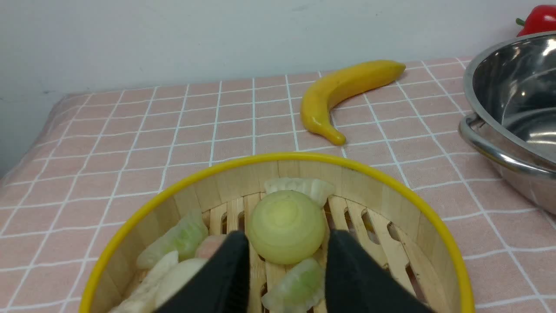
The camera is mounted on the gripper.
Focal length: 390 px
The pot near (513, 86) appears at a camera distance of 39.1 centimetres.
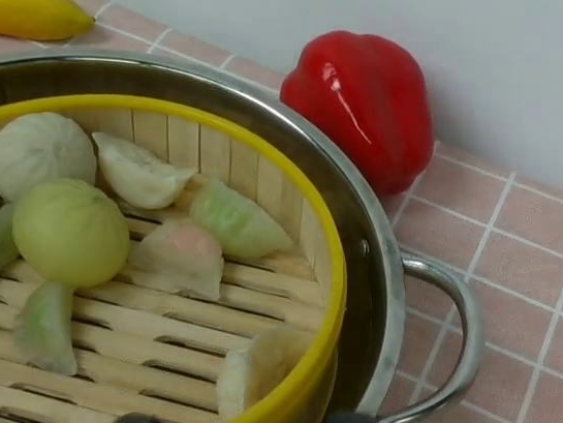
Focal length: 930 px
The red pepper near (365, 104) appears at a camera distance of 50.5 centimetres.
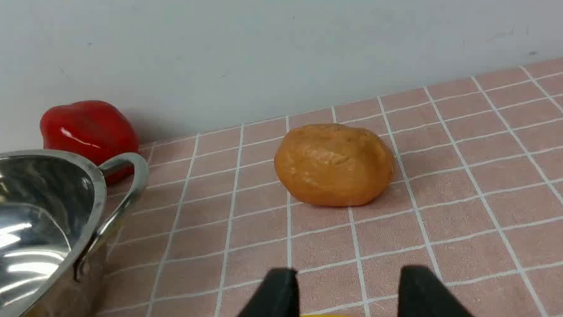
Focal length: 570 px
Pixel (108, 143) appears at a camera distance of 54.6 centimetres.
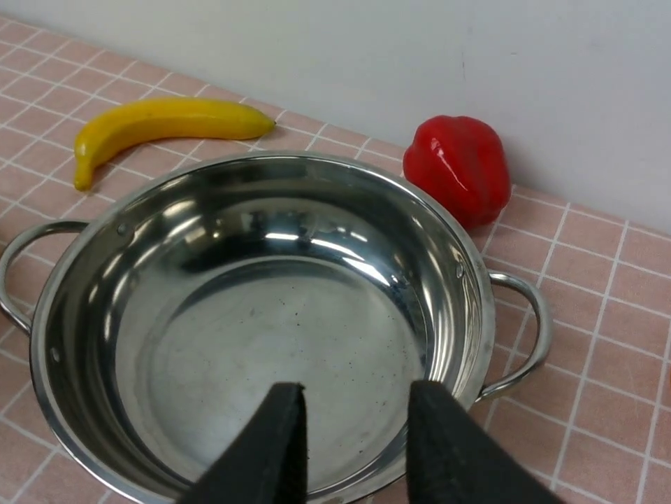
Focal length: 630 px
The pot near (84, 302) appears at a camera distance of 41.7 centimetres.
